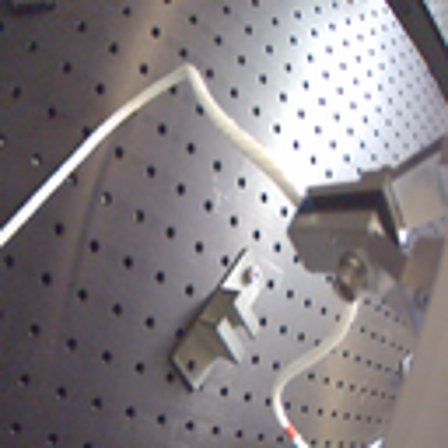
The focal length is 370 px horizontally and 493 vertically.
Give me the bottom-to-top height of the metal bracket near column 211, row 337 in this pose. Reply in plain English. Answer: It's 0.028 meters tall.
